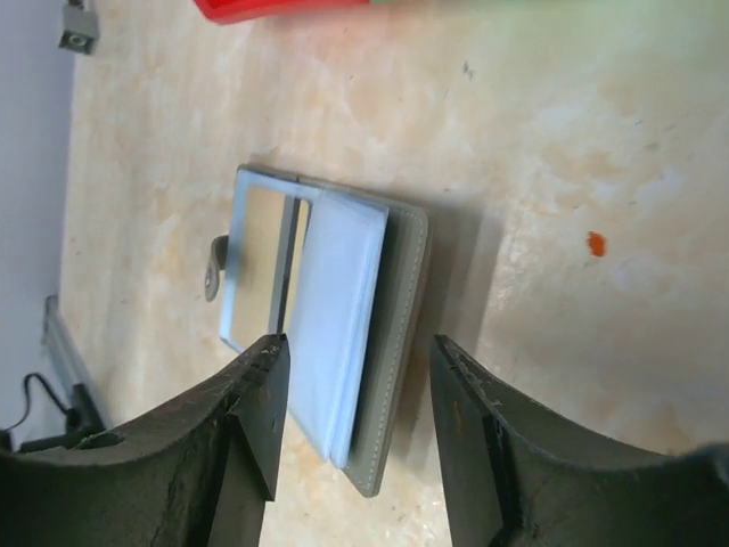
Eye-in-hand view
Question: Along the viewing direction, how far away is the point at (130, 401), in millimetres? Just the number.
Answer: 442

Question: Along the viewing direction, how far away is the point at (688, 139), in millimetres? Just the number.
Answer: 119

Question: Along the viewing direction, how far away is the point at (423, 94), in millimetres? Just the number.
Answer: 182

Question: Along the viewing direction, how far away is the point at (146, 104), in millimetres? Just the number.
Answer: 399

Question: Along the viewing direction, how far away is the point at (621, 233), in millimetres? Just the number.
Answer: 131

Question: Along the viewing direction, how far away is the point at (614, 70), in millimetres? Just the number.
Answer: 132

